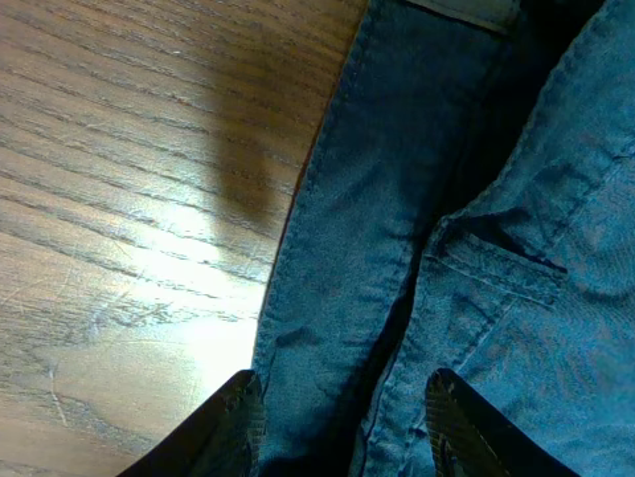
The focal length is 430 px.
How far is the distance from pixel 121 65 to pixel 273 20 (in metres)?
0.040

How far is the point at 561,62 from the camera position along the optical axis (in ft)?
0.366

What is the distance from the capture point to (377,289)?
0.442ft

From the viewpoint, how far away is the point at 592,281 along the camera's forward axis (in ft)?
0.436

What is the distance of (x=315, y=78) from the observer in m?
0.115

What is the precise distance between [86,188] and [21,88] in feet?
0.091

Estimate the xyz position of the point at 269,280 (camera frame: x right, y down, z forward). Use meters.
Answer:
(-0.014, 0.013, 0.133)

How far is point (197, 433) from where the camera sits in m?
0.065

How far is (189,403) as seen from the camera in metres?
0.146

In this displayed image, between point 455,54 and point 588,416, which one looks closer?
point 455,54

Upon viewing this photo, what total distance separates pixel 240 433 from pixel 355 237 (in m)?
0.067

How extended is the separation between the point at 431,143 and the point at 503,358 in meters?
0.074

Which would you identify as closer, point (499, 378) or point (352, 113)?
point (352, 113)

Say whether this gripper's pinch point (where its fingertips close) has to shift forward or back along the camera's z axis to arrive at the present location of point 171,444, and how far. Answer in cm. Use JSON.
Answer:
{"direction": "back", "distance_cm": 3.3}

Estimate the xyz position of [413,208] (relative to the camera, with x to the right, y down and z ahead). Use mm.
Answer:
(29, -9, 128)

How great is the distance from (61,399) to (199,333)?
49mm

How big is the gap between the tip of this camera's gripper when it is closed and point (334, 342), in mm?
45

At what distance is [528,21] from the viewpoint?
0.376ft

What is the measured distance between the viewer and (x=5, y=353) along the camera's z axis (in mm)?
134

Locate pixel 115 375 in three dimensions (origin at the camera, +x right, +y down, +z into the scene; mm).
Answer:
(-64, 43, 140)

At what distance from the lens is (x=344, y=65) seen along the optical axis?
0.377 feet

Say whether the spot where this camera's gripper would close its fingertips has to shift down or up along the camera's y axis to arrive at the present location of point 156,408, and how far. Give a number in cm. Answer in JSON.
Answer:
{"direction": "down", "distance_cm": 2.2}

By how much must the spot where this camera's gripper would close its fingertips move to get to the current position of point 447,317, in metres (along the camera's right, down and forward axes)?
(0.036, -0.009, 0.038)

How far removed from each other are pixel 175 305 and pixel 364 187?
6.7 cm
